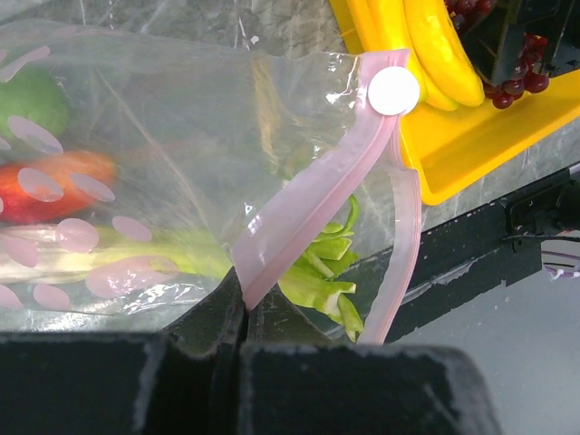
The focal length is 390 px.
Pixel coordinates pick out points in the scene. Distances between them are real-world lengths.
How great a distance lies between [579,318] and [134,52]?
705 millimetres

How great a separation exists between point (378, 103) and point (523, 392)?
64.6 cm

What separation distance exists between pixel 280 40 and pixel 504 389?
568 millimetres

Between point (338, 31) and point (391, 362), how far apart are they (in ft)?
1.36

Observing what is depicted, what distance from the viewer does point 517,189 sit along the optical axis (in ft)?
1.71

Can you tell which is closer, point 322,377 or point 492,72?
point 322,377

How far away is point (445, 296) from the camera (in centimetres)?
50.2

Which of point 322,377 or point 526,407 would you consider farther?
point 526,407

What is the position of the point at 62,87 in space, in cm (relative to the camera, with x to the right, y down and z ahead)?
(-18.7, -10.7, 31.1)

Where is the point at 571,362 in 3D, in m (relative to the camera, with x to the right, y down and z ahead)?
(0.439, 0.226, 0.625)

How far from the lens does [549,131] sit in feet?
1.43

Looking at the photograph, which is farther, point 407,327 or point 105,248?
point 407,327

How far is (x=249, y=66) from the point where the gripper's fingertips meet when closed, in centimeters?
27.4

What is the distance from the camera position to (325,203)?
0.384 ft

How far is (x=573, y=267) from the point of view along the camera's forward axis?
57.8 centimetres

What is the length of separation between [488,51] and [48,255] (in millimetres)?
419

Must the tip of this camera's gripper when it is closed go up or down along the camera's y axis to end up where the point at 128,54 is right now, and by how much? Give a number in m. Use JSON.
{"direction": "up", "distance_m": 0.159}

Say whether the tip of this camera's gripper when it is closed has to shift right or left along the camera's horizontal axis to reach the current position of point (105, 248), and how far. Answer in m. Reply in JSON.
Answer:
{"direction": "left", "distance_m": 0.134}

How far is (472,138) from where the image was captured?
18.31 inches

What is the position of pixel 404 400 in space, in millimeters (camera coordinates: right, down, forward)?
(9, 15, 31)

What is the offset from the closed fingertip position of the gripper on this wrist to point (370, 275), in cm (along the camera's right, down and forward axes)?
(10.6, 4.9, 30.9)

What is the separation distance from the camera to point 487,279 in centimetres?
52.3

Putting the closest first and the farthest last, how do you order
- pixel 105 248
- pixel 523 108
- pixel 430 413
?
pixel 430 413 < pixel 105 248 < pixel 523 108

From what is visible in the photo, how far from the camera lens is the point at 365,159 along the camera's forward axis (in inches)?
4.78

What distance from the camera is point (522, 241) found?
53.2cm

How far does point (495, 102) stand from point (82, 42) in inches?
16.53

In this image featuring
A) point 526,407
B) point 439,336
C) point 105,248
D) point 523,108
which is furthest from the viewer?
point 526,407
